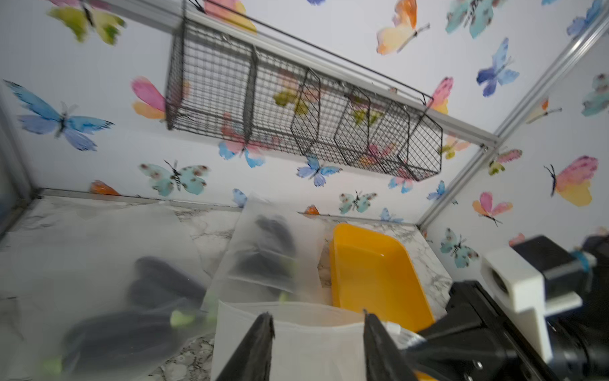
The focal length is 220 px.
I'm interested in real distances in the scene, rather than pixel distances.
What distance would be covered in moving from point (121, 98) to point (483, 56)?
0.803 metres

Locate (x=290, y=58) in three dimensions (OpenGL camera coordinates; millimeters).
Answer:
(-25, 232, -428)

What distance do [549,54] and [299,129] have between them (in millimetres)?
689

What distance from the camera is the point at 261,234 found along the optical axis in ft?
1.814

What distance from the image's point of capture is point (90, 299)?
1.175 feet

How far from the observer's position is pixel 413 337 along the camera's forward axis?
0.183m

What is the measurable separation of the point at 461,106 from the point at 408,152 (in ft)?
0.594

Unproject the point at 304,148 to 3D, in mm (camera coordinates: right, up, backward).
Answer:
(2, 103, -596)

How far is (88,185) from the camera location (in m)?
0.535

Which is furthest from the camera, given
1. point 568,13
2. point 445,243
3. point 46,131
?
point 445,243

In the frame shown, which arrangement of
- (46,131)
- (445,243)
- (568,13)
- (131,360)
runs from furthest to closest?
(445,243) → (568,13) → (46,131) → (131,360)

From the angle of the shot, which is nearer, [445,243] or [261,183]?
[261,183]

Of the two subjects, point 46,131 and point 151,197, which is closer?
point 46,131

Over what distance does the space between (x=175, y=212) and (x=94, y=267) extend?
0.185 meters

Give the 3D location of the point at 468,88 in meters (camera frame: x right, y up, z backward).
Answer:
(0.436, 0.253, -0.583)

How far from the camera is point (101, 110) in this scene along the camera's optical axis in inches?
17.78

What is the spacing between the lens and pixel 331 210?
0.784 m

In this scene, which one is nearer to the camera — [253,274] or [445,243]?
[253,274]

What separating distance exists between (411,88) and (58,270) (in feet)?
2.551

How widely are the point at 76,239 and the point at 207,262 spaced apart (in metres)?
0.233

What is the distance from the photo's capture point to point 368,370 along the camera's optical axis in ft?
0.283

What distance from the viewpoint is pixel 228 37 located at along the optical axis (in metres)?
0.399

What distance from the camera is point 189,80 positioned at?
43.3cm
